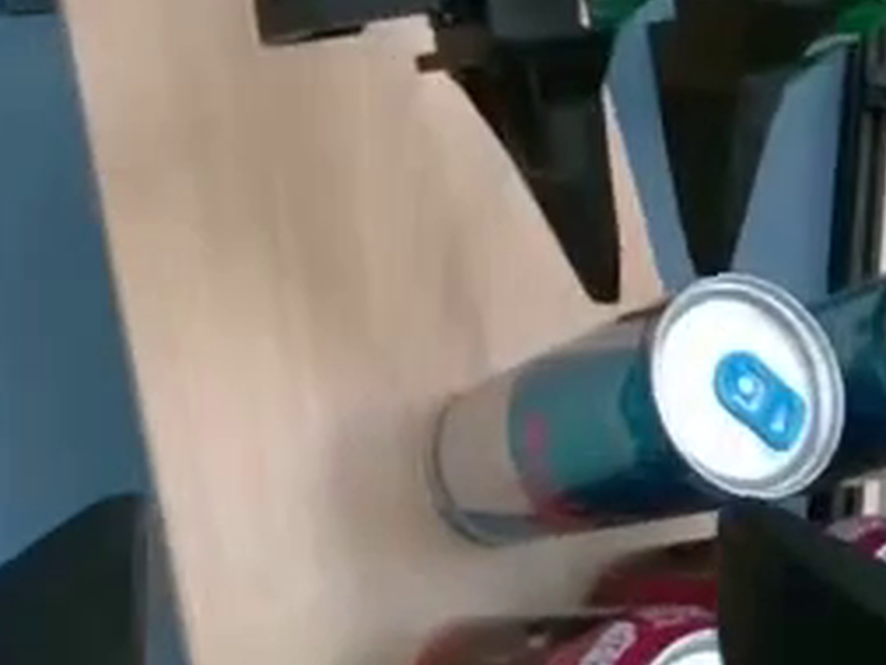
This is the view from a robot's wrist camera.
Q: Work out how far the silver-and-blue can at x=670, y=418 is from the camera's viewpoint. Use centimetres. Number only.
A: 25.3
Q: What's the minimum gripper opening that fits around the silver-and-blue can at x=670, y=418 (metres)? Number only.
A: 0.049
